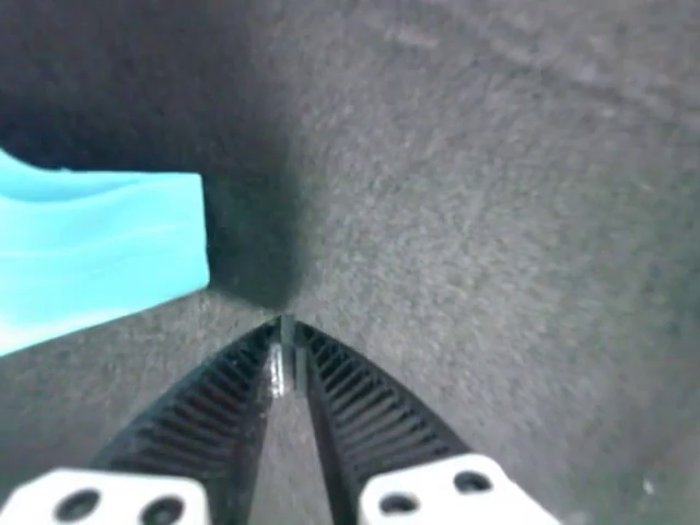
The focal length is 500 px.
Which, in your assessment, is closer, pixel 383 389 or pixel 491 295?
pixel 383 389

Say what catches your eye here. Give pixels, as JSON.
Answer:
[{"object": "teal shirt", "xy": [97, 253]}]

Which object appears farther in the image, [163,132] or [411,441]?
[163,132]

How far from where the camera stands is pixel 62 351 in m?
0.17

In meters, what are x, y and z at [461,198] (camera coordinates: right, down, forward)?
(0.038, -0.018, 0.155)

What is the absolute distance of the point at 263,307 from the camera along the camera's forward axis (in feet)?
0.54

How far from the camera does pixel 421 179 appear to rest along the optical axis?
152 mm

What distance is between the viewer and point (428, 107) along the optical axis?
0.478 feet

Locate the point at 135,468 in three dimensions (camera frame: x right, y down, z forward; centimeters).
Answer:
(-3.2, 3.3, 7.8)

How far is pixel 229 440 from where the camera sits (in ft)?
0.29

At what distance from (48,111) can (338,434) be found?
122 mm

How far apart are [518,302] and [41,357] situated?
16.0 cm

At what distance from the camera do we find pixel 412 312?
0.547 ft

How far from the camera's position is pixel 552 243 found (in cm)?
15.9

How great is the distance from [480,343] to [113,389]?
0.416 ft

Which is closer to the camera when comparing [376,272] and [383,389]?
[383,389]

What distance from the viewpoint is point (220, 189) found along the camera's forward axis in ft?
0.49

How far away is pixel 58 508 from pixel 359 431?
0.156 feet
